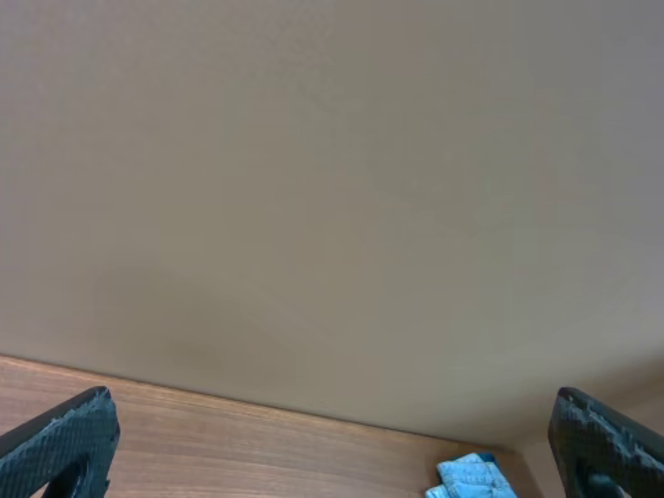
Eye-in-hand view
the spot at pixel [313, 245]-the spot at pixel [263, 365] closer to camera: spot at pixel [313, 245]
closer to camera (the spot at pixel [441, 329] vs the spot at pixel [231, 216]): spot at pixel [231, 216]
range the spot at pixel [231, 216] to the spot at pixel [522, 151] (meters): 0.291
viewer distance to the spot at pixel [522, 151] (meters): 0.435
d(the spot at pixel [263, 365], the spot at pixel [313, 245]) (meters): 0.248
